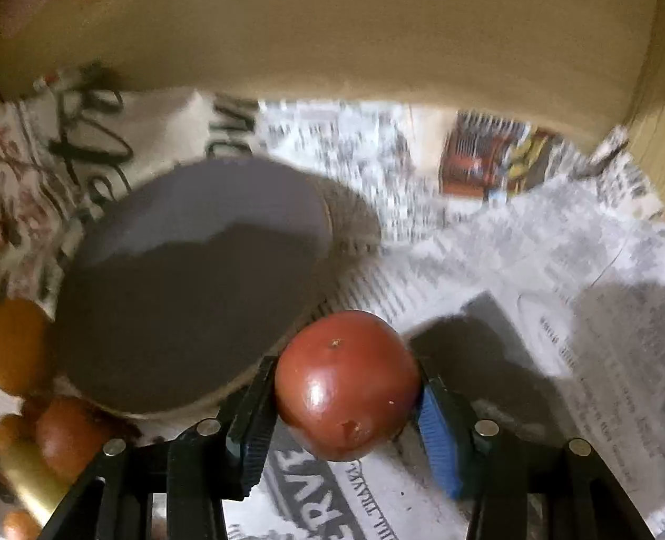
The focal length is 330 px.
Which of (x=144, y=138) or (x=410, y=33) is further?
(x=144, y=138)

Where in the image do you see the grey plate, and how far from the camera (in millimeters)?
(185, 285), 181 millimeters

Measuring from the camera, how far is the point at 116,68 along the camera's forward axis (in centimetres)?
23.7

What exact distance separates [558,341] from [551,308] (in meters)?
0.021

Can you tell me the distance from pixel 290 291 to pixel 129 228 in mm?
147

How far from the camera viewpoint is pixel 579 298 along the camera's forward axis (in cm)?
15.8

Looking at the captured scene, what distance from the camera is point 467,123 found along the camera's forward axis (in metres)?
0.232

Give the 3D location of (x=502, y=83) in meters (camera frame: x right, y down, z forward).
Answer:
(0.132, -0.150, 0.200)

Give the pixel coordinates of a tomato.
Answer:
[345, 384]

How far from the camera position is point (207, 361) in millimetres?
146

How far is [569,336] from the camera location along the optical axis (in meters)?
0.143

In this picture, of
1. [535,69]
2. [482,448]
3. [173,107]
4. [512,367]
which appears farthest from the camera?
[173,107]

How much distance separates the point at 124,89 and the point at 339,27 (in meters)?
0.237

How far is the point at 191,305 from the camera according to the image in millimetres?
172

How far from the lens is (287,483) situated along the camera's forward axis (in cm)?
11.8

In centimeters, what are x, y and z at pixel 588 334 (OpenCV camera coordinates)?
(14.8, 3.6, 14.3)

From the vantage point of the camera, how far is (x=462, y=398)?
0.085m

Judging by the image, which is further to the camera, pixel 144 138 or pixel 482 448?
pixel 144 138

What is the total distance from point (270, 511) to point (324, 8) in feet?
1.019
